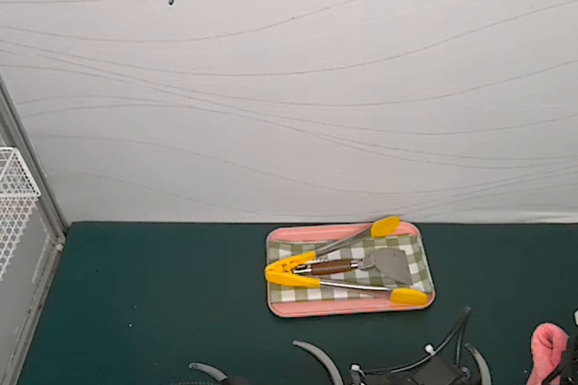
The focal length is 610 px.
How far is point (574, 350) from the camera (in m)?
0.749
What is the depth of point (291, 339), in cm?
106.0
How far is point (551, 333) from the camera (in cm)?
83.9
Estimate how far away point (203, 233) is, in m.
1.213
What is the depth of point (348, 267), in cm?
113.5
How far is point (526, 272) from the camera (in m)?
1.190
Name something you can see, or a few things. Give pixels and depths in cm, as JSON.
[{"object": "small metal spatula", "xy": [393, 263], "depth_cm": 116.7}, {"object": "yellow tipped metal tongs", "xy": [281, 271], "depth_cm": 111.6}, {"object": "pink checkered tray", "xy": [332, 267], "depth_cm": 113.4}]
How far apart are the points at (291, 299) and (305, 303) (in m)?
0.027
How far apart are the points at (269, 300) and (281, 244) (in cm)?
14.3
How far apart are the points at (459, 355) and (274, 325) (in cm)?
37.8
